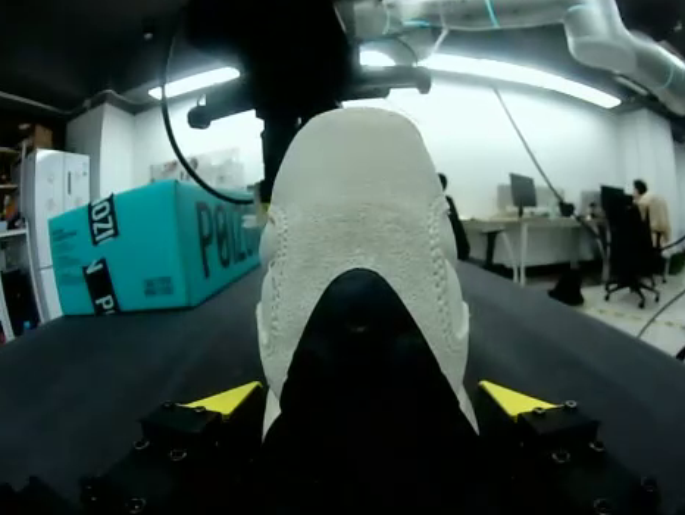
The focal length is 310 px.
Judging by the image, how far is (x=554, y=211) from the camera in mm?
2996

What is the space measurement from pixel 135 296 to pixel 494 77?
13.438 feet

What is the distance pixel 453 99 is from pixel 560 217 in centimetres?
186.2

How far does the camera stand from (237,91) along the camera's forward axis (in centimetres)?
15.7

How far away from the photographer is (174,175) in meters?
3.21

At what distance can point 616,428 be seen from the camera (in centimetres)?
7.8

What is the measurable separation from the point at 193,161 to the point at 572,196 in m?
4.78

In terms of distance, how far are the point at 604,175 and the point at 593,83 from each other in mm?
1437

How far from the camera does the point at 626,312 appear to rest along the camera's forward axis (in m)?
1.77

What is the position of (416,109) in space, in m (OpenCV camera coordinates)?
(0.802, -1.690, 3.174)

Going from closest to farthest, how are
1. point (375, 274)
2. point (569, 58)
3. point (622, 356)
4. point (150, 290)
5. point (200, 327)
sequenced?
point (375, 274) → point (622, 356) → point (200, 327) → point (150, 290) → point (569, 58)

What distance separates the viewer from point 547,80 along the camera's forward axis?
2.72 m

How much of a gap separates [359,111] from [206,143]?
3.73 metres

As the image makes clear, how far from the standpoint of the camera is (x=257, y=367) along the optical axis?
19.0 cm

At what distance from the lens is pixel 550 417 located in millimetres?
59

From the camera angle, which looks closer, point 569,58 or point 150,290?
point 150,290

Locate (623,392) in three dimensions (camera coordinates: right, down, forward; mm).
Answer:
(144, 68, 99)

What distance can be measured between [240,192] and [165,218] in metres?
0.25

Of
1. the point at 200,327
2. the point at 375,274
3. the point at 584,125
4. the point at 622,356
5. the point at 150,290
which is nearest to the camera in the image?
the point at 375,274

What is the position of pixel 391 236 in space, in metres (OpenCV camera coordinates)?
(0.012, -0.005, 0.075)

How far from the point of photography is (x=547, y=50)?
7.919 feet

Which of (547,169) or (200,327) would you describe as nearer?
(200,327)

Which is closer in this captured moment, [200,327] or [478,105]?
[200,327]
